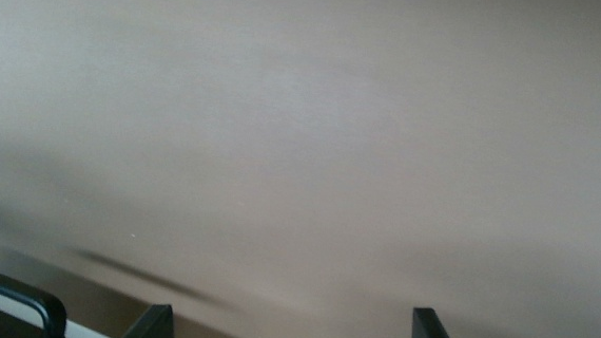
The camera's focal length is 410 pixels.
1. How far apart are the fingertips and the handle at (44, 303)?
19.2 centimeters.
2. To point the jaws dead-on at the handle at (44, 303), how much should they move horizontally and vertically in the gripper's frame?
Left by 16.5 centimeters, down by 3.7 centimeters.
